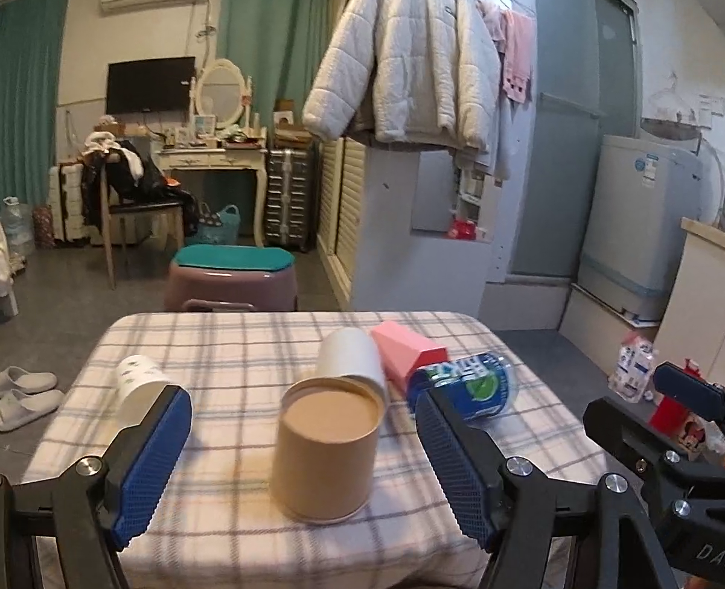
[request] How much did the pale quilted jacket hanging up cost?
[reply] Can't tell from the photo.
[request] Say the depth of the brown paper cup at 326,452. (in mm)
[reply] 223mm
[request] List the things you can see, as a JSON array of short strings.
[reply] ["brown cup", "white cups", "pink box-like object", "blue can-like container", "plaid tablecloth", "stool with a teal top", "hanging jacket", "vanity table with mirror", "wall-mounted screen", "chair", "suitcases", "washing machine", "slippers", "green curtains"]
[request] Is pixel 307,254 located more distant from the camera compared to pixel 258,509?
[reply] yes
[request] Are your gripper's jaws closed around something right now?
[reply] No, they're open and empty.
